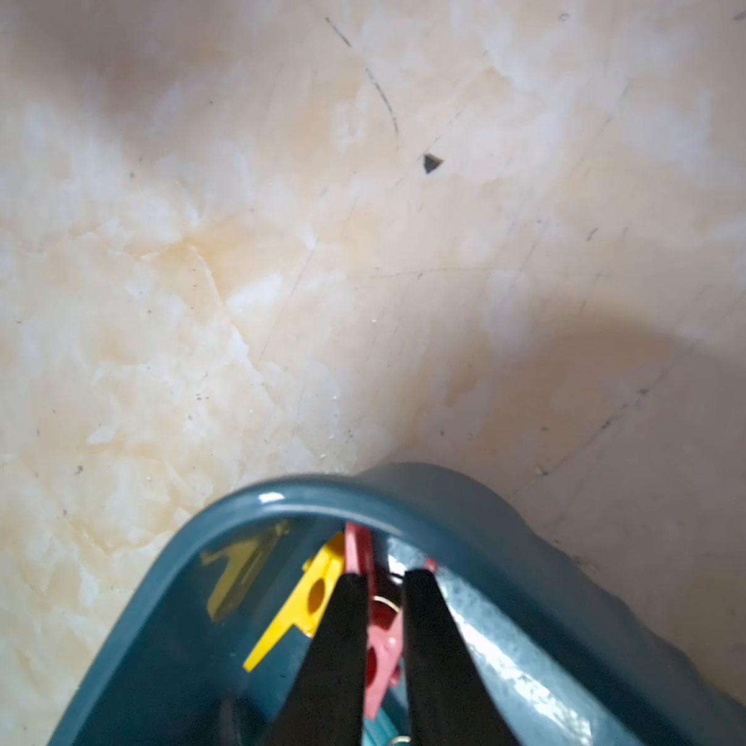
Does reaching the yellow plastic clothespin located at (303, 610) mean moving the hand left or right? Format: JSON
Answer: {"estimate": "left"}
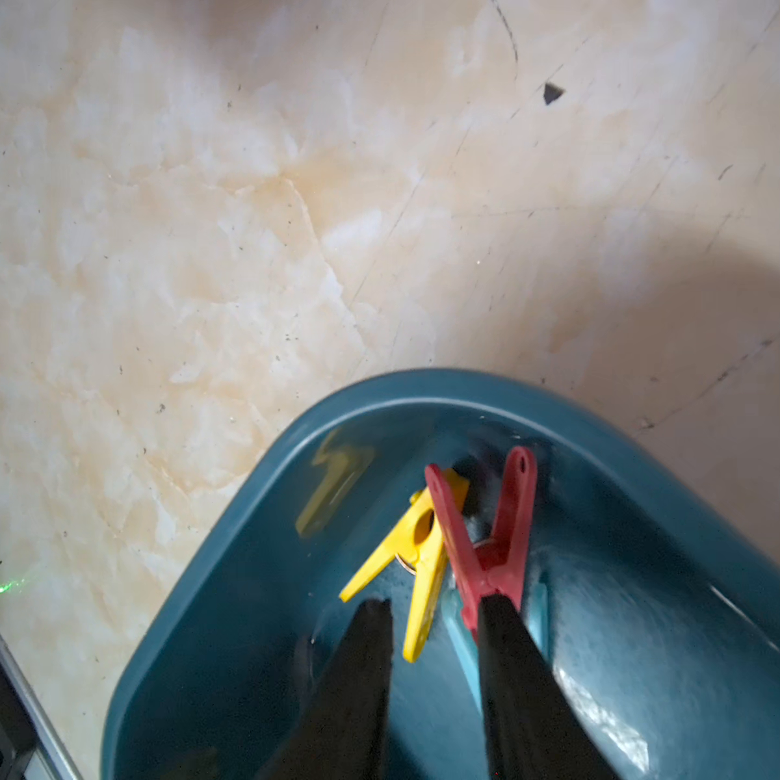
Does reaching the red clothespin located at (487, 567) mean moving the hand left or right? Format: JSON
Answer: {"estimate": "right"}
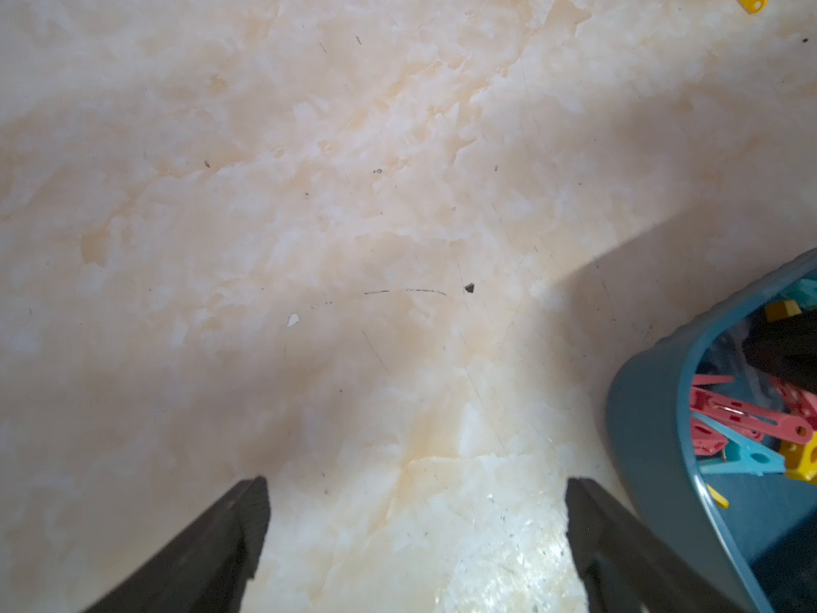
Does reaching the red clothespin located at (726, 409) mean moving the hand left or right? Format: JSON
Answer: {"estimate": "right"}
